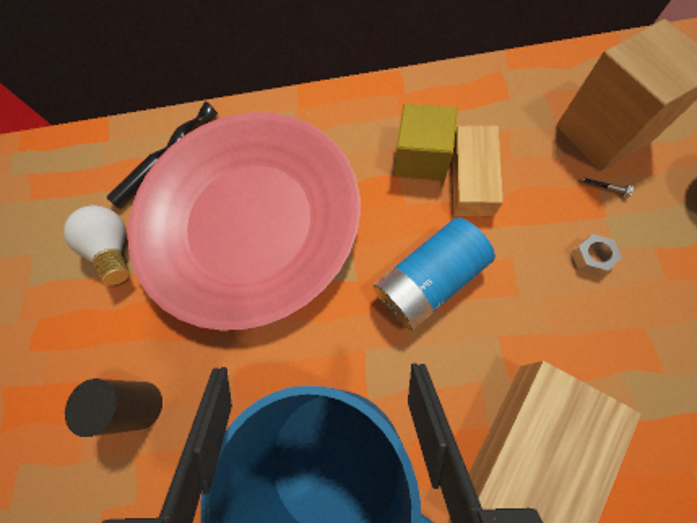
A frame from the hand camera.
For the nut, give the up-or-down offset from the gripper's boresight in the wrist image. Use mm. Up by 12 millimetres
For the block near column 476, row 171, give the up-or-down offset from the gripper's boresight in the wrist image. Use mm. Up by 52 millimetres
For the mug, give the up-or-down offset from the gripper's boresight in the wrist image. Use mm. Down by 103 millimetres
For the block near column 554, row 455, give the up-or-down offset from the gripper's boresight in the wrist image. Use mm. Down by 49 millimetres
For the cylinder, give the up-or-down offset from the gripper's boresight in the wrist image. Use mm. Down by 45 millimetres
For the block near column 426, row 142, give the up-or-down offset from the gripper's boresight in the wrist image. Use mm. Up by 69 millimetres
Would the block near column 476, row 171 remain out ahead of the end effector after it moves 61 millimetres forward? Yes
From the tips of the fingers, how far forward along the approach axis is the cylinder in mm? 37 millimetres
